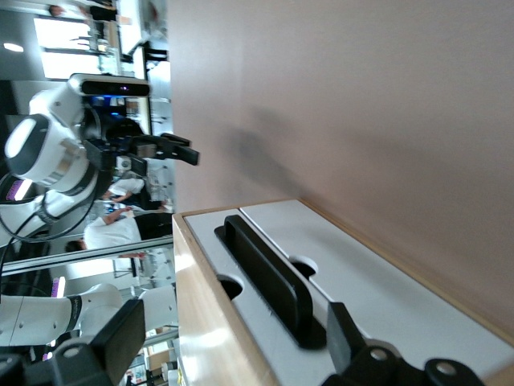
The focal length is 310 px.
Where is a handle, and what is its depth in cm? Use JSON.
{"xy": [265, 269], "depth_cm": 29.0}
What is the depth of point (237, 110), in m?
0.69
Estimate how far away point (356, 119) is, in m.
0.37
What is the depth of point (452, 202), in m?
0.27
